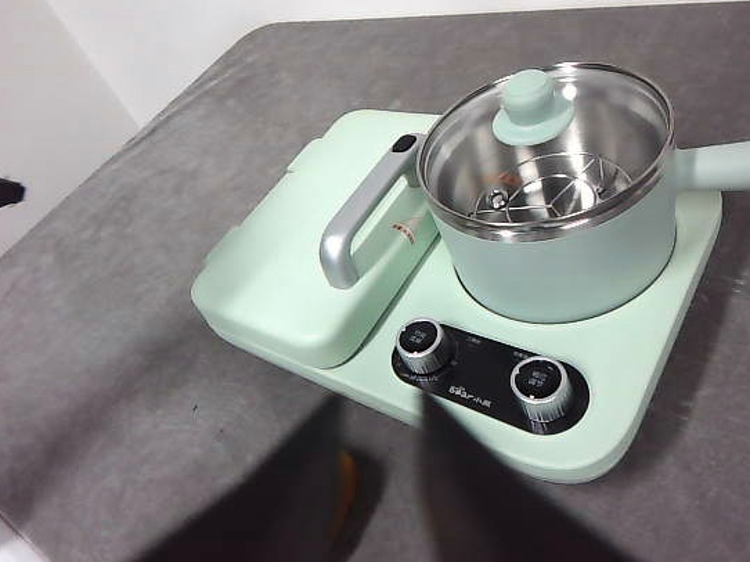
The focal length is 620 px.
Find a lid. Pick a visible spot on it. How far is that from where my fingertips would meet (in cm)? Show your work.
Where the fingertips would meet: pixel (382, 412), depth ≈ 12.3 cm
Lid: pixel (543, 154), depth ≈ 38.5 cm
Ahead = object depth − fingertip depth = 38.5 − 12.3 = 26.2 cm
Right of the fingertips ≈ 10.1 cm
Down from the fingertips ≈ -9.6 cm
Distance = √(ahead² + right² + down²) = √(26.2² + 10.1² + (-9.6)²) = 29.7 cm
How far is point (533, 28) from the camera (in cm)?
76.2
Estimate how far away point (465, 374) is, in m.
0.401
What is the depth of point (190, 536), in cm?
7.3
